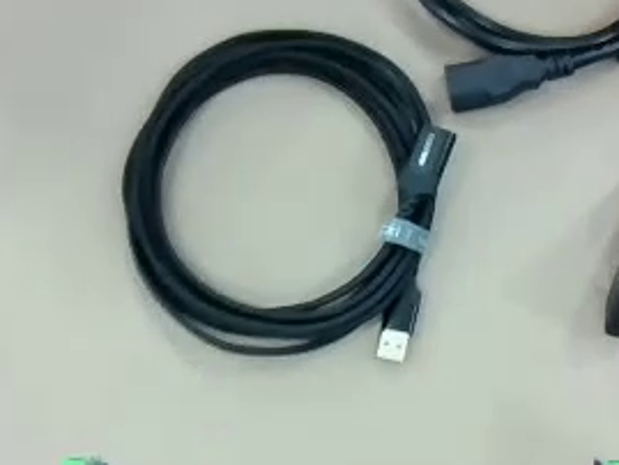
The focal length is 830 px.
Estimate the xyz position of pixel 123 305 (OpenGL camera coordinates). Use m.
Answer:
(-0.088, -0.033, -0.383)

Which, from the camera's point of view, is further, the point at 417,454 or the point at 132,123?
the point at 132,123

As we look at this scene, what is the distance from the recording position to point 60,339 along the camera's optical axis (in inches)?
14.99

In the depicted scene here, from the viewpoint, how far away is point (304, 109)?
1.306 feet

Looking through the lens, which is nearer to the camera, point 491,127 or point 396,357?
point 396,357

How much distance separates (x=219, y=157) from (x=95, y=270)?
80mm

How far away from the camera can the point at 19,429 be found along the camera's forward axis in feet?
1.223

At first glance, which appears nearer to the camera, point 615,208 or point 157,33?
point 615,208

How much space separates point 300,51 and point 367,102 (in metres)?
0.040

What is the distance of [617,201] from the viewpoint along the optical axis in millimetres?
384

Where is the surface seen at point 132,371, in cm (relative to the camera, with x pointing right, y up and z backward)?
(-8.2, -6.4, -37.6)

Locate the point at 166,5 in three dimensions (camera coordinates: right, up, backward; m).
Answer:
(-0.072, 0.117, -0.413)

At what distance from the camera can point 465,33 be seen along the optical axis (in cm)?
39.8

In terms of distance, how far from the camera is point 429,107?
15.59 inches

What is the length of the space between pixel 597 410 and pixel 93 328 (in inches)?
9.43

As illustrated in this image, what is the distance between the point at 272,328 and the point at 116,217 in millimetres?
94

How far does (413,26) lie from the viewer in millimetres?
405

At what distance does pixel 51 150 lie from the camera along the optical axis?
400 mm

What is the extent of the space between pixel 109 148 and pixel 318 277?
0.396 feet

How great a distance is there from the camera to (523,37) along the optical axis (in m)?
0.394

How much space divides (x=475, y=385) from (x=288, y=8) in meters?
0.206
